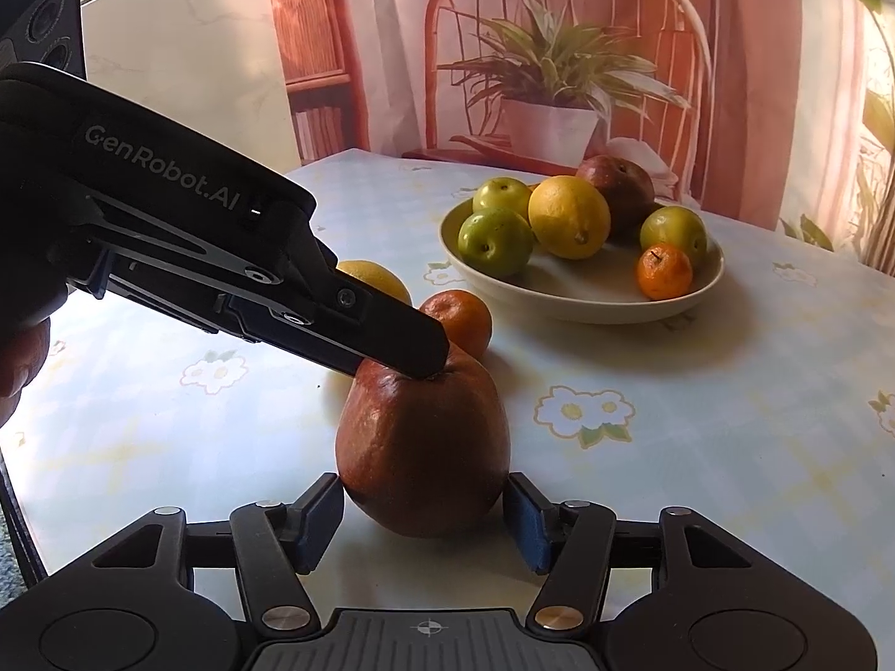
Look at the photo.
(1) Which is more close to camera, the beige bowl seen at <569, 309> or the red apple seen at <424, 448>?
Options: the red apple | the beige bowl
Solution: the red apple
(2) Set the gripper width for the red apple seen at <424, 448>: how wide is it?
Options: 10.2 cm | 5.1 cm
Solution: 5.1 cm
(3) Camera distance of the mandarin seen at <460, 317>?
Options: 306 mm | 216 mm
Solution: 216 mm
